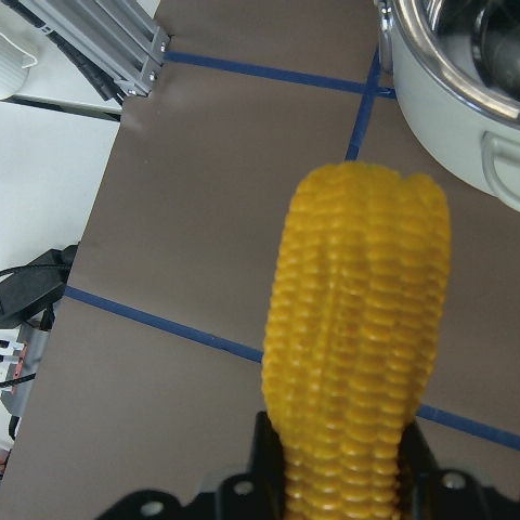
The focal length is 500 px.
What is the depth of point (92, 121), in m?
0.60
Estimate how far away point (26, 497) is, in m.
0.46
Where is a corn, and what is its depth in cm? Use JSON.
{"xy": [363, 265], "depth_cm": 13.4}
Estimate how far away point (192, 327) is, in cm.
44.0
